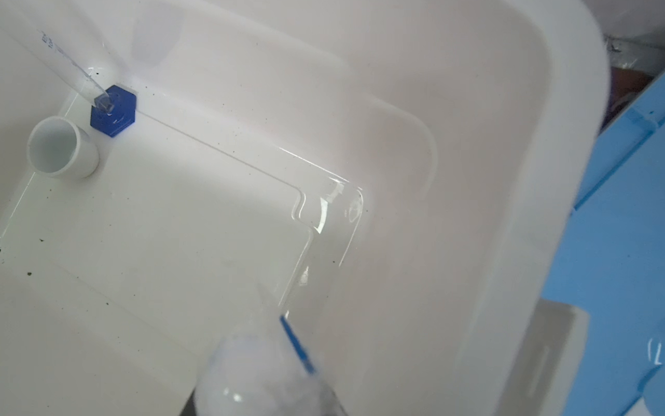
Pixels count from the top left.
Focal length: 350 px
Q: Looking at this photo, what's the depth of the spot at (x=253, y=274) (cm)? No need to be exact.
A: 25 cm.
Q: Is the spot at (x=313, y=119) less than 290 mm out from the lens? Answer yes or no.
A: Yes.
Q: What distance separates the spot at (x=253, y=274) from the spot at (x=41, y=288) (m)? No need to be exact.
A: 0.17 m.
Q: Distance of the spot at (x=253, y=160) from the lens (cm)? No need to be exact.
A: 26 cm.
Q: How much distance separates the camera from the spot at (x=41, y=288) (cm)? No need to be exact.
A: 24 cm.
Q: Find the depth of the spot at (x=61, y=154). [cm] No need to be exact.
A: 23 cm.
